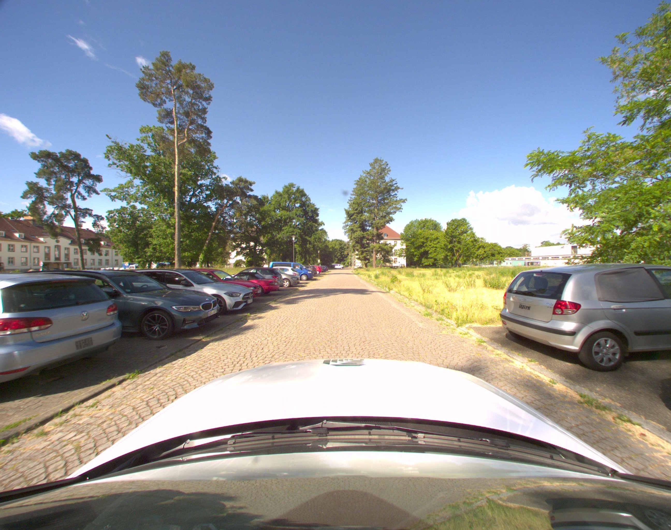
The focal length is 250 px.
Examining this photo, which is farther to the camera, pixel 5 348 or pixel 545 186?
pixel 545 186

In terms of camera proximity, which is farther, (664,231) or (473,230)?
(473,230)

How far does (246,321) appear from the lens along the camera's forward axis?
7244 mm

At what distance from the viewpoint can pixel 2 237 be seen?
71819mm

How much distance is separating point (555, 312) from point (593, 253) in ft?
18.7

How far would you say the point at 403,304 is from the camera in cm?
995

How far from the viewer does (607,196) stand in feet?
20.5

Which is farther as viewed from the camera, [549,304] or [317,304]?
[317,304]

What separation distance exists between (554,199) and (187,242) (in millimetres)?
52039

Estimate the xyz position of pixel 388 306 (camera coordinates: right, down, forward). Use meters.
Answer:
(1.77, 1.56, 9.24)

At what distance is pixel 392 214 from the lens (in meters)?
64.4

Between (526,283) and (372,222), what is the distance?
5918 centimetres

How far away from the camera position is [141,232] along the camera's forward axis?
68594 millimetres

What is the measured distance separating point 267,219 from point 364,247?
30.0 m

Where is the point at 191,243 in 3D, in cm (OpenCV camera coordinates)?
(-2807, -371, 4750)

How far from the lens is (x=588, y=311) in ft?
11.8

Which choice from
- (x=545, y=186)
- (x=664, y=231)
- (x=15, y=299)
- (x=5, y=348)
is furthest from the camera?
(x=545, y=186)

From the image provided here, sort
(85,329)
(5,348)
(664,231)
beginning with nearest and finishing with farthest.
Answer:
(5,348), (85,329), (664,231)

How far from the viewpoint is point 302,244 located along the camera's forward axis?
75.7m

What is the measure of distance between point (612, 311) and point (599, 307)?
0.17 meters

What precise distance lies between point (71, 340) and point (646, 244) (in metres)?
11.0

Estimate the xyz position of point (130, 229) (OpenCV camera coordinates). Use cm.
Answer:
(-5361, -858, 6432)

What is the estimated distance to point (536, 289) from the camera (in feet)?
15.6
